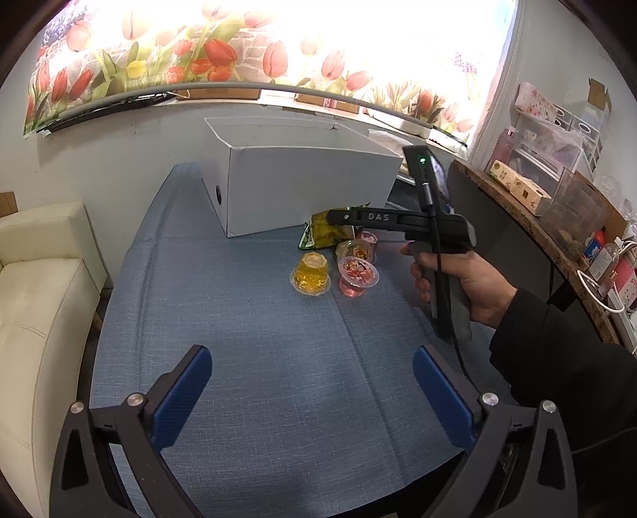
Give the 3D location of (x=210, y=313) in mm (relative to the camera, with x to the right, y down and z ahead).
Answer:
(-100, 36, 218)

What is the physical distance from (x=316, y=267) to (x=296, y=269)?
0.028 meters

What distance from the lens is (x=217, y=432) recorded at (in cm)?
14.7

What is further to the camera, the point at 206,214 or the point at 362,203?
the point at 362,203

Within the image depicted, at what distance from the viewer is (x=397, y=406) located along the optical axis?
0.191 m

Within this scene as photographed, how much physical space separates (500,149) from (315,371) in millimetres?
1015

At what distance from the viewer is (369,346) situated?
0.765 feet

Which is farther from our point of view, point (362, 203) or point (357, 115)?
point (357, 115)

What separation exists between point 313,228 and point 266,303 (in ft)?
0.412

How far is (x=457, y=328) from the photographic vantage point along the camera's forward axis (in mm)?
235

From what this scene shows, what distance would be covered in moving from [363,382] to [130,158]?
2.363 feet

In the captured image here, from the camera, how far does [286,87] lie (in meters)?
0.450

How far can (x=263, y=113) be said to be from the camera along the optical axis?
50.0 cm

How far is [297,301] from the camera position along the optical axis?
253 millimetres

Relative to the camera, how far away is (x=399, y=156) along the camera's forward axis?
13.88 inches

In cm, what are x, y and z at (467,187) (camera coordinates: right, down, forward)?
(61.1, -35.5, 79.8)

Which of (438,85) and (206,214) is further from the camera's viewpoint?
(438,85)

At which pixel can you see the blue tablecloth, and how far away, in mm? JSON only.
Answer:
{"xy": [247, 358], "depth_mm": 197}
